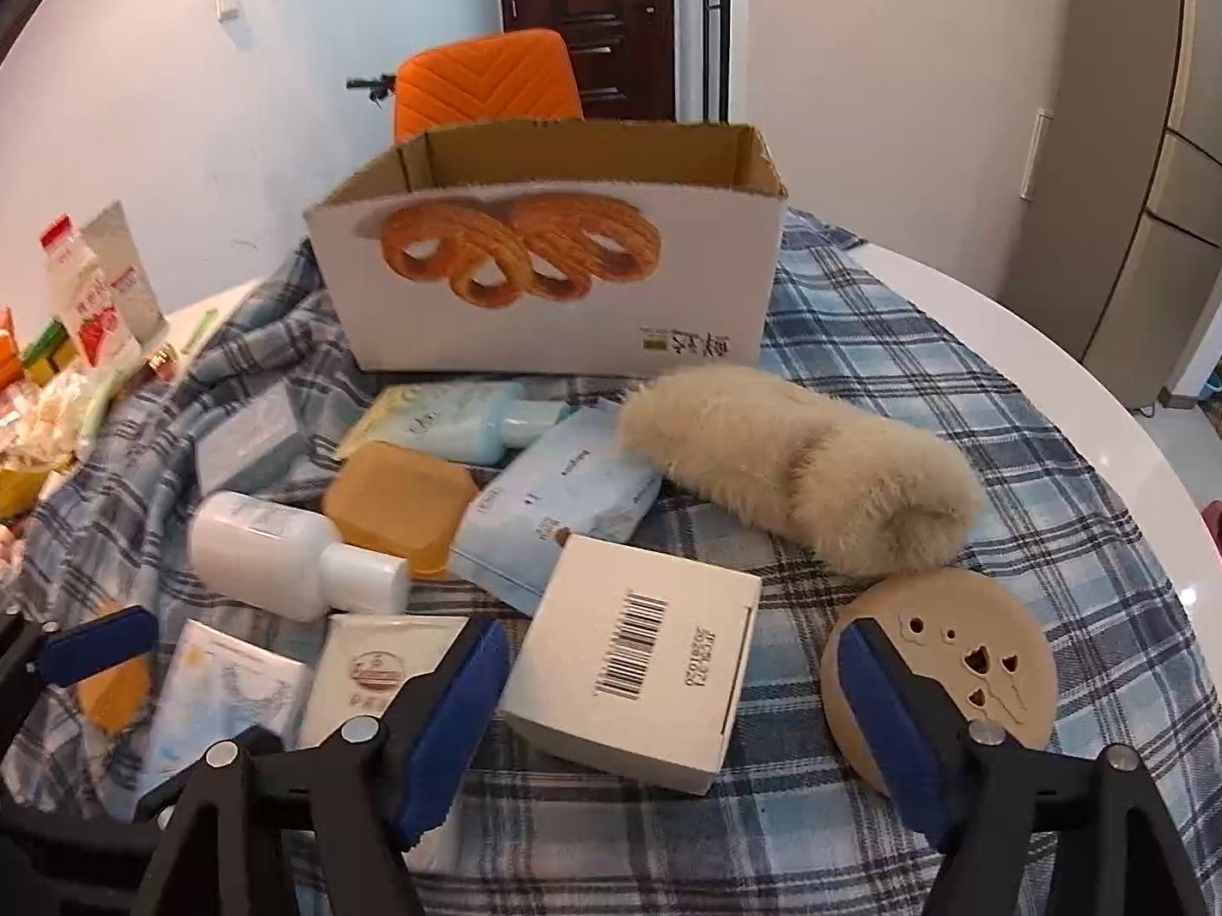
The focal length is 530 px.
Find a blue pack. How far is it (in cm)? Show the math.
Position in the image: (560, 503)
Edges: (463, 580), (629, 454)
Size in pixels = sqrt((629 - 463)^2 + (580 - 454)^2) = 208 px
Real size: about 6.8 cm
Distance from the camera = focal length * real size / size in pixels = 530 * 6.8 / 208 = 17.3 cm
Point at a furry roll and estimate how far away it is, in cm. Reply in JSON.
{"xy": [800, 460], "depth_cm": 15.3}
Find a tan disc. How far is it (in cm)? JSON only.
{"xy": [972, 675], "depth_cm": 13.1}
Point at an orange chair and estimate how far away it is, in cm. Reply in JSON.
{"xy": [487, 78], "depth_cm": 75.3}
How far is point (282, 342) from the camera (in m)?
0.244
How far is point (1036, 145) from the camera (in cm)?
106.6
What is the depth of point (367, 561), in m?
0.151
